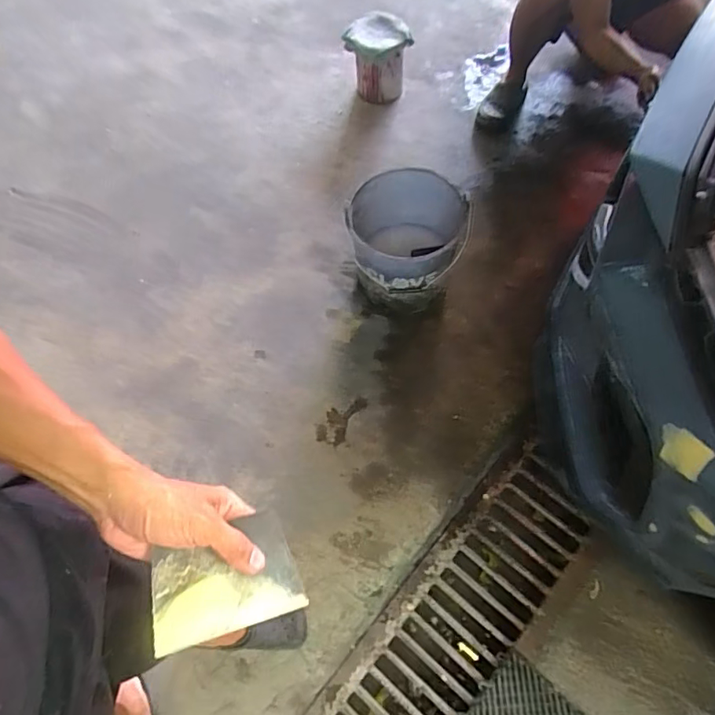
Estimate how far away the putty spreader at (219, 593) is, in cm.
43.0
